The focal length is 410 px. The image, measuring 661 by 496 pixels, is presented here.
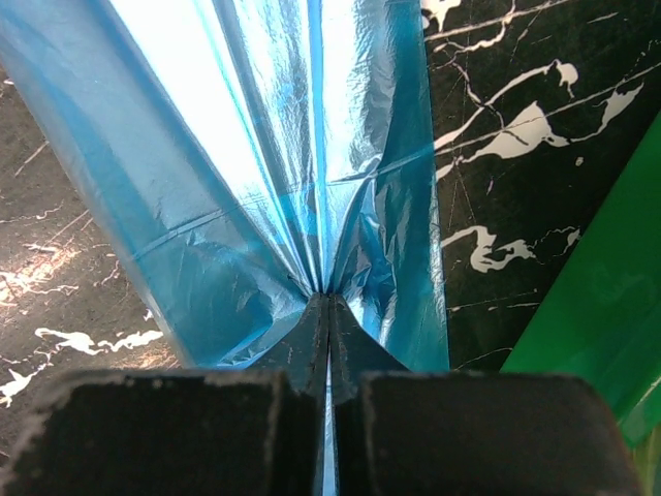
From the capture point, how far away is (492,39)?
112 mm

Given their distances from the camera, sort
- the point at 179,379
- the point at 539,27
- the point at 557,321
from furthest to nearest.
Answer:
the point at 557,321
the point at 539,27
the point at 179,379

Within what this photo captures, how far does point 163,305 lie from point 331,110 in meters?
0.094

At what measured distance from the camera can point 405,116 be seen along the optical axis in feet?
0.399

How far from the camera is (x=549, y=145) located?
0.418ft

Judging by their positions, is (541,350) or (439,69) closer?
(439,69)

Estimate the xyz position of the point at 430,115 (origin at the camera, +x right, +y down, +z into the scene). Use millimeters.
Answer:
(29, -41, 122)

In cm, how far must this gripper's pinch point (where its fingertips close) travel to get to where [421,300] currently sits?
3.5

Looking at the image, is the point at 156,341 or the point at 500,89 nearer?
the point at 500,89

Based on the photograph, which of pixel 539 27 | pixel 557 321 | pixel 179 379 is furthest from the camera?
pixel 557 321

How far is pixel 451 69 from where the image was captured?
0.115m

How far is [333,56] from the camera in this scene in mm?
114

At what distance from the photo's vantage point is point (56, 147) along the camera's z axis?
12.1cm

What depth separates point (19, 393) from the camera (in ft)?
0.550

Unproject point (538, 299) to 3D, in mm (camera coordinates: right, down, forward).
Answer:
(80, 18, 157)

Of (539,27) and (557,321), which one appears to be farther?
(557,321)

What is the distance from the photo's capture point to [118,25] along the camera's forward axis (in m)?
0.109

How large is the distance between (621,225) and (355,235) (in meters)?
0.083

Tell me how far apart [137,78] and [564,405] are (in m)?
0.129

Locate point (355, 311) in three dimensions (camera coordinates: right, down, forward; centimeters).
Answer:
(0.8, 2.2, 15.1)

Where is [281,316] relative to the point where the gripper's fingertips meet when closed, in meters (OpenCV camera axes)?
(-0.018, 0.005, 0.004)

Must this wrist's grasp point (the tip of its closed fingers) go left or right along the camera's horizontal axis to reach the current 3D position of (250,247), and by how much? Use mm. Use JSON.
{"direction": "left", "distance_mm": 28}

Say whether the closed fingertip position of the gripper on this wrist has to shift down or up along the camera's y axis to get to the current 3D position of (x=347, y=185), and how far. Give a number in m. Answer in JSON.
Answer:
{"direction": "up", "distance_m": 0.041}

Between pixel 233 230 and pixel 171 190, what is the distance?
0.024m

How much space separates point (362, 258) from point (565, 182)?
2.86 inches

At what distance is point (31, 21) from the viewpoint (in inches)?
4.18

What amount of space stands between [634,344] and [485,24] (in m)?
0.094
